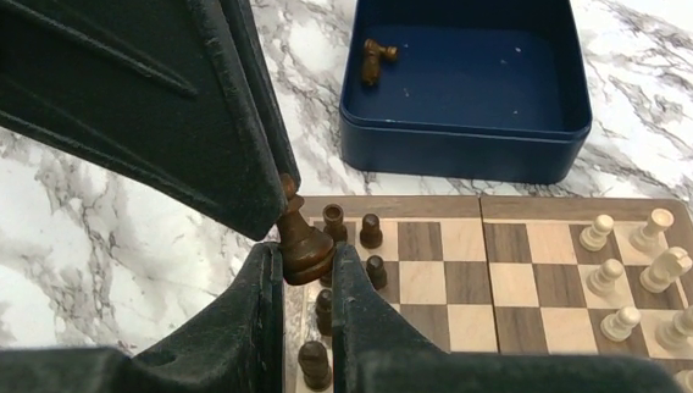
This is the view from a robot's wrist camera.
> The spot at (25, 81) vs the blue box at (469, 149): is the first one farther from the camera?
no
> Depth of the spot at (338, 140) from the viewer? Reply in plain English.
453 mm.
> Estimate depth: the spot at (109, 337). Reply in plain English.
It's roughly 361 mm from the lens.
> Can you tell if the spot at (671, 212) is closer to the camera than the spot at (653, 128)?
yes
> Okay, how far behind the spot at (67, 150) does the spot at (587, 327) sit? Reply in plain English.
by 214 mm
